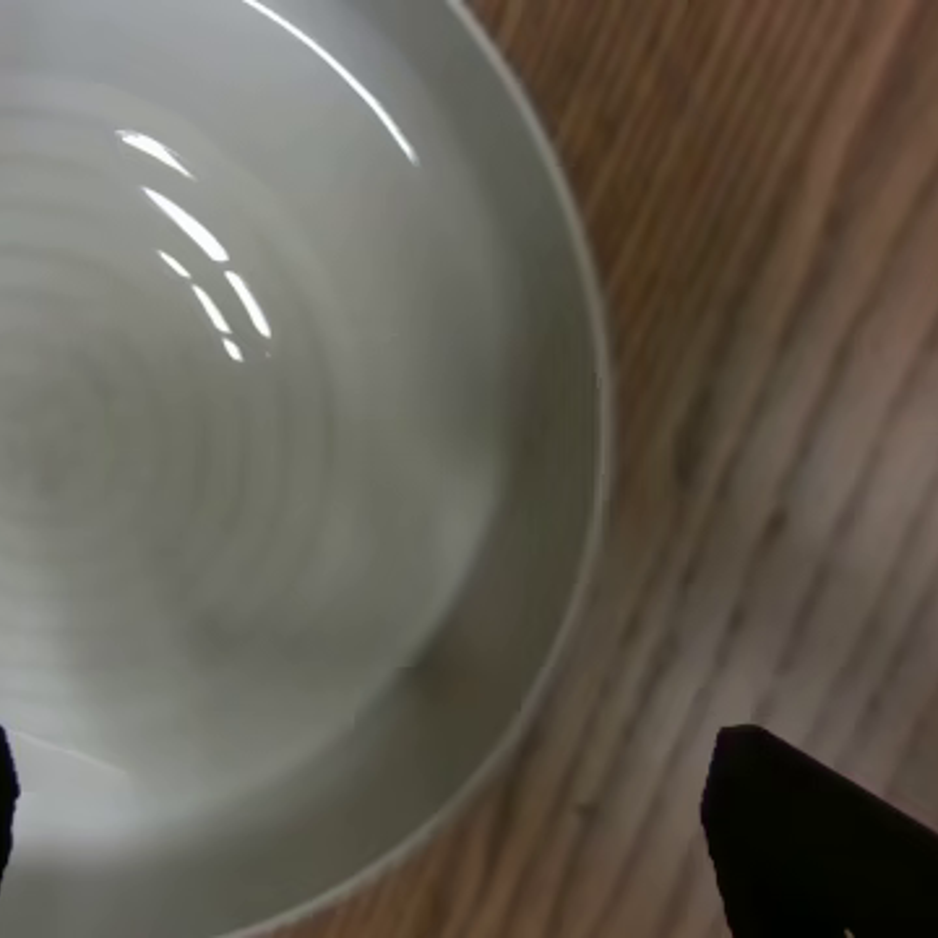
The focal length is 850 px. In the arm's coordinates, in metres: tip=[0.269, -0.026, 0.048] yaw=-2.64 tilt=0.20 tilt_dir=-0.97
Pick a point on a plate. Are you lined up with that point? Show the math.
Plate: pixel (69, 405)
Spot straight below the gripper: (354, 588)
Offset right in the image ≈ -0.050 m
Offset up in the image ≈ 0.032 m
Image right, in the arm's axes = (cos(yaw), sin(yaw)) = (cos(-2.64), sin(-2.64)) = (-0.877, -0.481)
Image up, in the arm's axes = (-sin(yaw), cos(yaw)) = (0.481, -0.877)
Move = offset right · image right + offset up · image up = -0.050 · (-0.877, -0.481) + 0.032 · (0.481, -0.877) = (0.059, -0.004) m
Goal = tip + move = (0.269, -0.026) + (0.059, -0.004) = (0.328, -0.030) m
Distance to move = √(0.059² + (-0.004)²) = 0.059 m
Lined up (within 0.02 m)? 0.059 ≥ 0.02, so no
